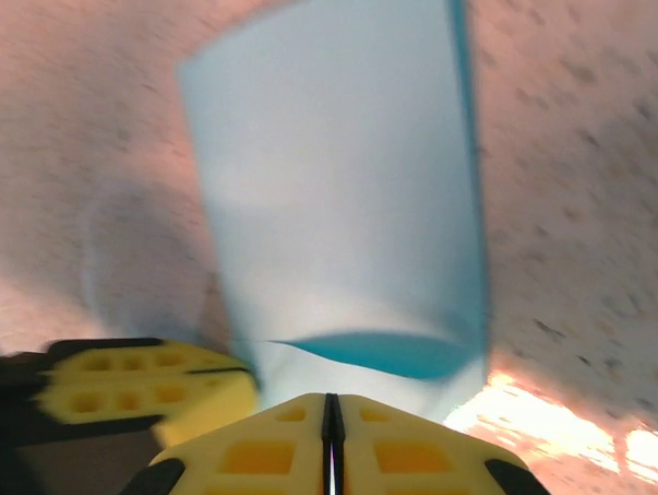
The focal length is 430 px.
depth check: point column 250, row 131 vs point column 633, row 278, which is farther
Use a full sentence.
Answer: Ranking point column 250, row 131 and point column 633, row 278 by depth, the farther comes out as point column 250, row 131.
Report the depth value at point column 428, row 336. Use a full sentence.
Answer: Relative to the camera, point column 428, row 336 sits at a depth of 11.5 cm.
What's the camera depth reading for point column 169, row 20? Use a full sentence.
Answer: Along the camera's viewing axis, point column 169, row 20 is 15.3 cm out.
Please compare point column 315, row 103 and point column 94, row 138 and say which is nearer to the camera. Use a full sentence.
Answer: Of point column 94, row 138 and point column 315, row 103, the one nearer the lens is point column 315, row 103.
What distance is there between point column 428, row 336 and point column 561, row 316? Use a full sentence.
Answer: The Euclidean distance from point column 428, row 336 to point column 561, row 316 measures 3.3 cm.
